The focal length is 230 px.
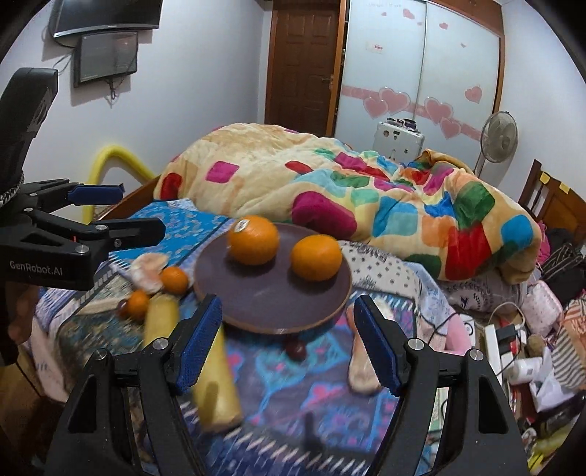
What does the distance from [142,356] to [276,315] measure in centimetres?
18.3

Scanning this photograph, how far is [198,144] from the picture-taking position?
0.737 metres

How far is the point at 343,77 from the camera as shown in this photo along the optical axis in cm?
154.8

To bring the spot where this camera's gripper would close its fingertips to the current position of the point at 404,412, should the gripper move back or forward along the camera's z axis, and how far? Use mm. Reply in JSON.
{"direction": "back", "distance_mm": 88}

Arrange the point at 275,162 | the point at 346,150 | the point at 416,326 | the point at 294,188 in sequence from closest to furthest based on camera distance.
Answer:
1. the point at 416,326
2. the point at 294,188
3. the point at 275,162
4. the point at 346,150

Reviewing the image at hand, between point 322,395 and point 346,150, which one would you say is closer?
point 322,395

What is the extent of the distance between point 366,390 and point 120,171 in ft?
5.007

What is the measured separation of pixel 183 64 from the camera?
3.833 ft

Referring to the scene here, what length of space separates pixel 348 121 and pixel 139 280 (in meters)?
2.063

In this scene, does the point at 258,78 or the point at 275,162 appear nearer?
the point at 275,162

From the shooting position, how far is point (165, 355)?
6.2 centimetres

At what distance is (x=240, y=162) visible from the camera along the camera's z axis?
26.03 inches

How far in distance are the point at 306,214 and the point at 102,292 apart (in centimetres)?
42.0

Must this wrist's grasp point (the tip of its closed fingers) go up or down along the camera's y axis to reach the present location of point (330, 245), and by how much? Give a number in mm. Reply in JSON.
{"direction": "up", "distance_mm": 34}

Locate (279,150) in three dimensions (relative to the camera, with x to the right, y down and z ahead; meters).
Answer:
(-0.027, -0.362, 0.834)

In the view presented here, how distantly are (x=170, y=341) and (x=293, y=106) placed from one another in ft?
9.279

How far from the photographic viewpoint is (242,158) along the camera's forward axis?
68.2 centimetres

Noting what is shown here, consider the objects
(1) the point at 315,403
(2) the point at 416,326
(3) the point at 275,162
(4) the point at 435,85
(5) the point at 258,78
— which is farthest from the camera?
(5) the point at 258,78

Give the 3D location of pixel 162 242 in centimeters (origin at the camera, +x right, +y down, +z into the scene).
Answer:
(-20.2, 0.0, 33.2)

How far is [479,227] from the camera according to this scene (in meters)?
0.430

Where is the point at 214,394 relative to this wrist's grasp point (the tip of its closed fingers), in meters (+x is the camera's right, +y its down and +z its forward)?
(-0.056, 0.078, 0.009)

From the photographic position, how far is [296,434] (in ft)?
0.456

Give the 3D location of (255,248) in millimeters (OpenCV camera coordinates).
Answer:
(-38, 7, 277)

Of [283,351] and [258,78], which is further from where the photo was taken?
[258,78]

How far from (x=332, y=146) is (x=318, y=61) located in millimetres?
1894

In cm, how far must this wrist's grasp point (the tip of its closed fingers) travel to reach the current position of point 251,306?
12.4

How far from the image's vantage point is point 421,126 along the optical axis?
152.7 centimetres
